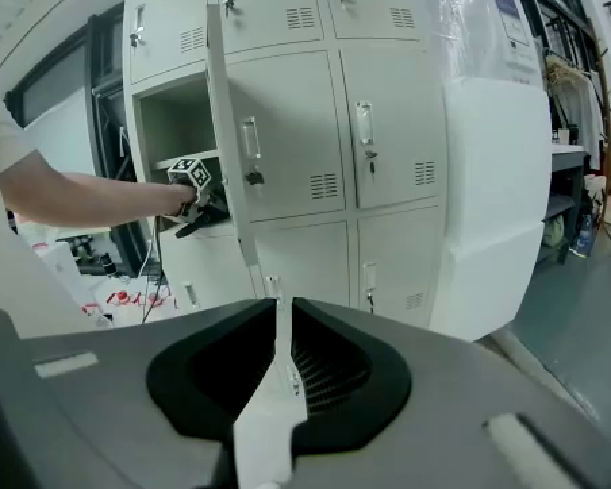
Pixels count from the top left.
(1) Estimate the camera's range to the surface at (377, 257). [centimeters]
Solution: 60.7cm
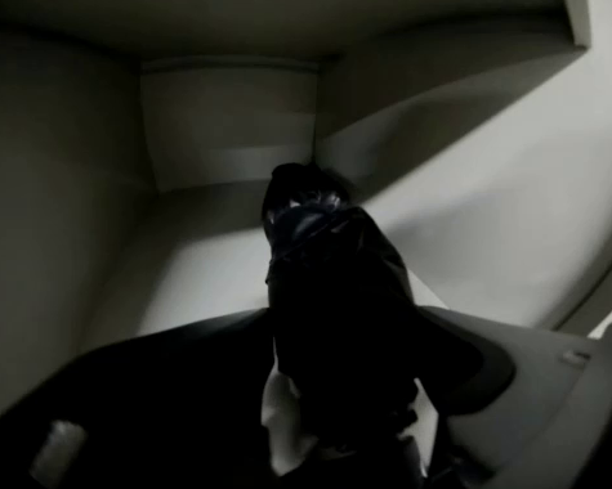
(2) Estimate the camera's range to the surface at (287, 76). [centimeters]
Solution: 24.2cm
